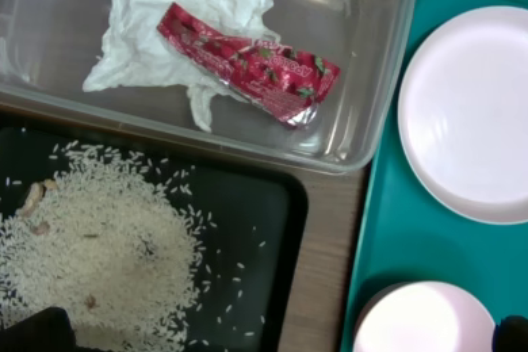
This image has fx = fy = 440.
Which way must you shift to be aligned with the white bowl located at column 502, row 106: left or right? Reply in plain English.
Compared with the jaws, the white bowl located at column 502, row 106 is off to the right.

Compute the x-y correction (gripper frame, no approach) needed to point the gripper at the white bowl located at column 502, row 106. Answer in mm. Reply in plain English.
To line the gripper up with the white bowl located at column 502, row 106 in its own frame, it should move 194 millimeters to the right and 43 millimeters down.

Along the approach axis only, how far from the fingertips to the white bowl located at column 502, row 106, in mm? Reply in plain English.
Only counting the approach direction, the white bowl located at column 502, row 106 is forward of the fingertip plane by 309 millimeters.

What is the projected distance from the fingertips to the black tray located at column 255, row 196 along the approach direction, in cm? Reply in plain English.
Along the tool axis, the black tray located at column 255, row 196 sits beyond the tool tip by 25.9 centimeters.

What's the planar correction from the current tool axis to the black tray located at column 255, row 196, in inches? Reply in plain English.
Aligning the claw with the black tray located at column 255, row 196 in gripper coordinates takes 1.0 inches to the left and 4.2 inches down.

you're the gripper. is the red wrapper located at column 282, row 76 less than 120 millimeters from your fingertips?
no

